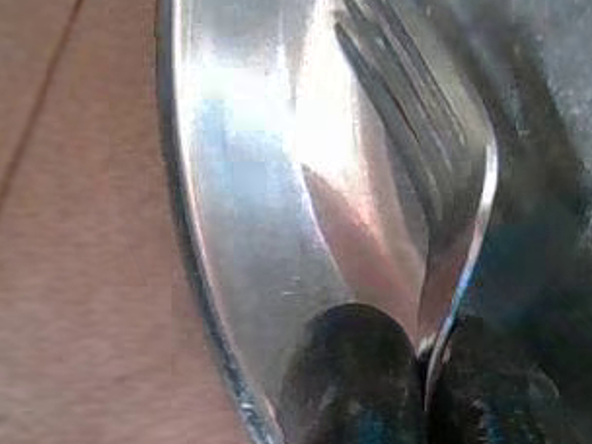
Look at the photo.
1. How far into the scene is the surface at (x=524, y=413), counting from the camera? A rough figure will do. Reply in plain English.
Somewhere near 7 cm.
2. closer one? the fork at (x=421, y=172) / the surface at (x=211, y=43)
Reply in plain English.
That would be the fork at (x=421, y=172).
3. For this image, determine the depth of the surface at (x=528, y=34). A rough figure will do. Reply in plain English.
Maybe 13 cm.
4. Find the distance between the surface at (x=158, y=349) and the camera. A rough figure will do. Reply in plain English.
14 cm, roughly.
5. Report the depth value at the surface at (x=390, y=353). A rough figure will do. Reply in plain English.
Its depth is about 8 cm.
